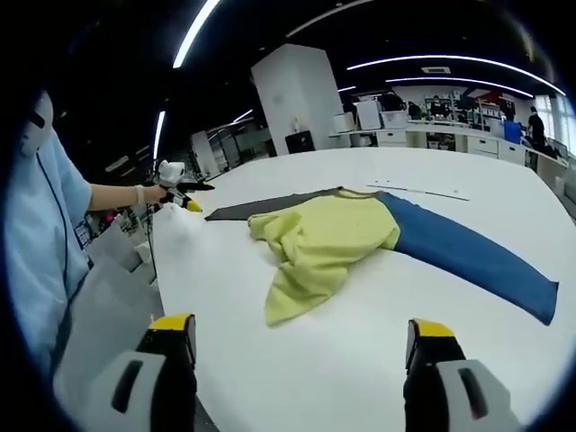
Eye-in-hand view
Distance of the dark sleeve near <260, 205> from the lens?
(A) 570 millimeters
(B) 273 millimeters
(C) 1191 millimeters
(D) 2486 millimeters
A
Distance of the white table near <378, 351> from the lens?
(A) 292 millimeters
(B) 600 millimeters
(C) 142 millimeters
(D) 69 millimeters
C
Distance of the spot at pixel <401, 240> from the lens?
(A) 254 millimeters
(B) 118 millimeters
A
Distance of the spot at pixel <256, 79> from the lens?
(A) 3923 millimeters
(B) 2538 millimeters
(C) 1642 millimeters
B
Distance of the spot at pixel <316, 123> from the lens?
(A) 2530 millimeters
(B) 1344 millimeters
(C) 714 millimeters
A
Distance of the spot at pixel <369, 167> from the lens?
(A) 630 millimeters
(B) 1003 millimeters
A
